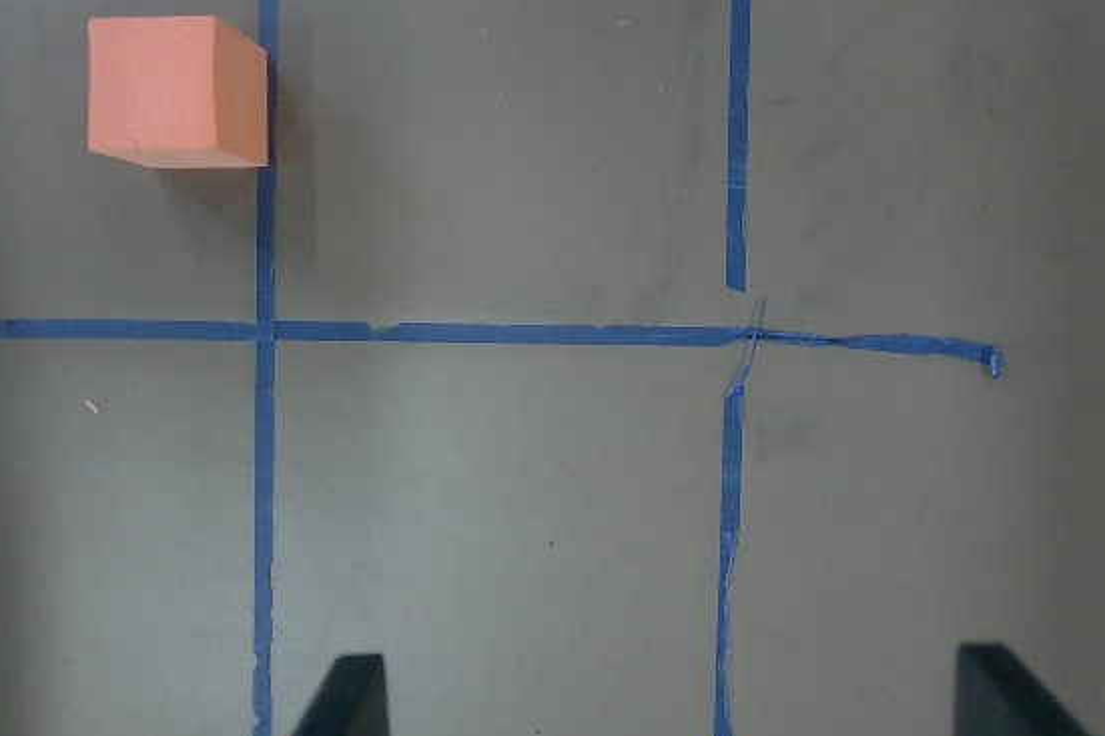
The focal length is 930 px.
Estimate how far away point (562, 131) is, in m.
0.470
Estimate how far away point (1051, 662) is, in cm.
47.0
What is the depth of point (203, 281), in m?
0.479
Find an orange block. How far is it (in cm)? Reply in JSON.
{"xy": [175, 81], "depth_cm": 41.6}
